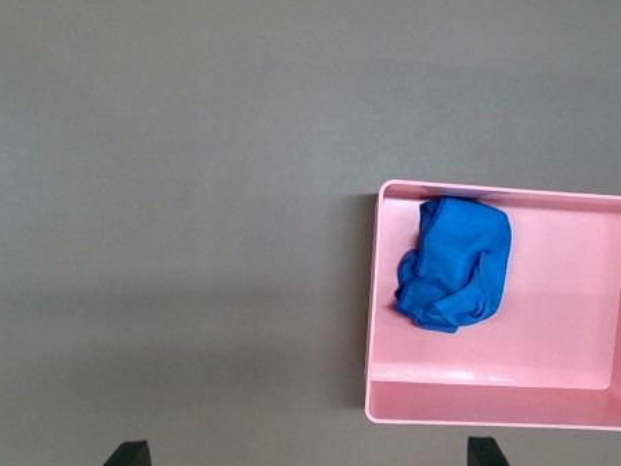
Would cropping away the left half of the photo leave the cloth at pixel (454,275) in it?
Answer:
Yes.
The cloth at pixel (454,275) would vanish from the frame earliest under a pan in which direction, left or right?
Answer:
Left.
